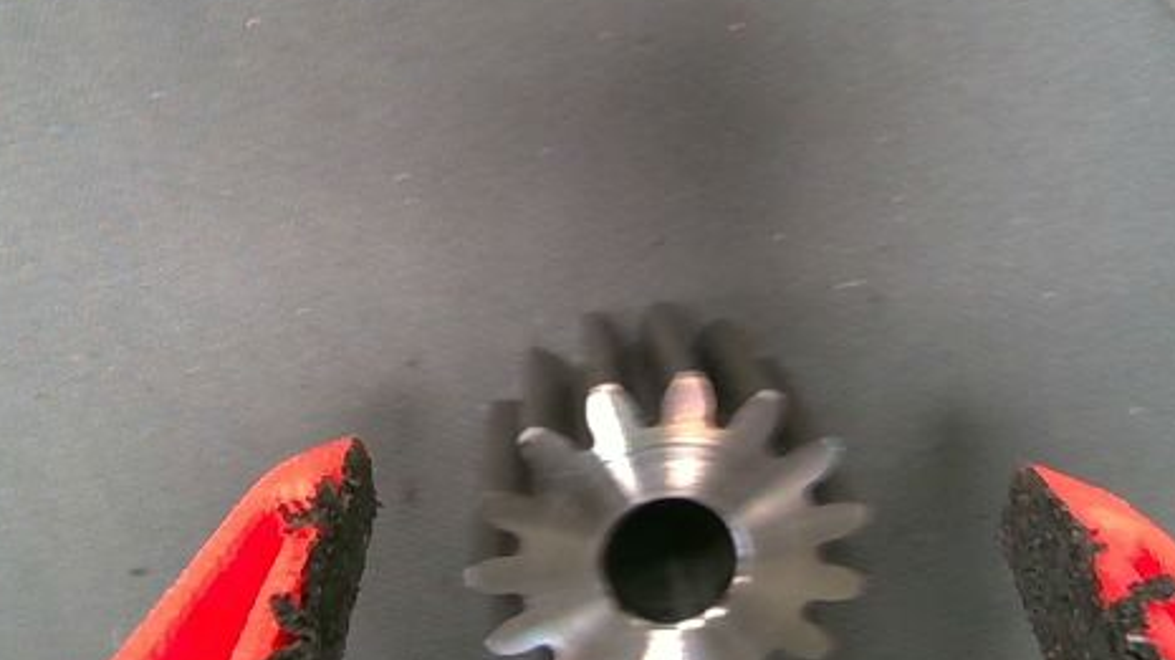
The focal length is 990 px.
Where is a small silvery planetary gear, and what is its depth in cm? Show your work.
Location: (665, 562)
Endpoints: (527, 479), (857, 591)
Apparent size = sqrt((857 - 527)^2 + (591 - 479)^2) = 348 px
True size: about 3.7 cm
Depth = focal length * true size / apparent size = 990 * 3.7 / 348 = 10.5 cm
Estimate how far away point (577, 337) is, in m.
0.12
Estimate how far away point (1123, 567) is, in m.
0.08
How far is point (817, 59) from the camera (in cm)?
11.2
